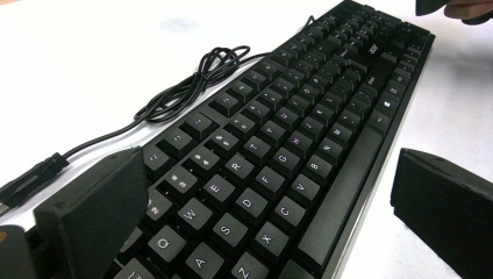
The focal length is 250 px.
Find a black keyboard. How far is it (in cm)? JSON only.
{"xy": [264, 164], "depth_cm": 16.0}
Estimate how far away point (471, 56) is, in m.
0.33
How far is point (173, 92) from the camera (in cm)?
20.4
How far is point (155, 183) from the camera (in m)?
0.14
